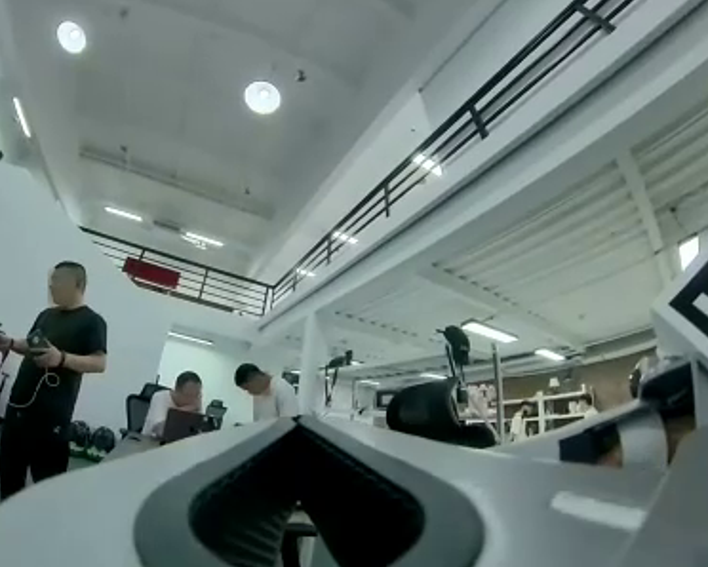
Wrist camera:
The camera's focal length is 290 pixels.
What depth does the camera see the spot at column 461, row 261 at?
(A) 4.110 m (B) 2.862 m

B

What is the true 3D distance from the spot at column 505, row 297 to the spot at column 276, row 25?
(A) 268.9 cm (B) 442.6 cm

B

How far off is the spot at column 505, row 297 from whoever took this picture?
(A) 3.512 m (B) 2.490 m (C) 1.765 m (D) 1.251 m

A

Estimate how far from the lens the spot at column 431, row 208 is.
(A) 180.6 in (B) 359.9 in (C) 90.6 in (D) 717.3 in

C

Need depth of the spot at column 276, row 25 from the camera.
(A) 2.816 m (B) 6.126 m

A

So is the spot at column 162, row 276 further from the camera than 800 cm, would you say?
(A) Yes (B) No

B

